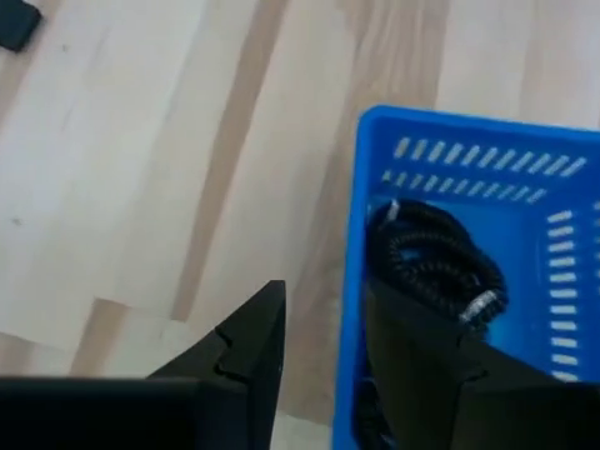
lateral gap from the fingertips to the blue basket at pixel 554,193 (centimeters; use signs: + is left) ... -11
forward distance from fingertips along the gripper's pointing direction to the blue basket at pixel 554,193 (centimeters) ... 8
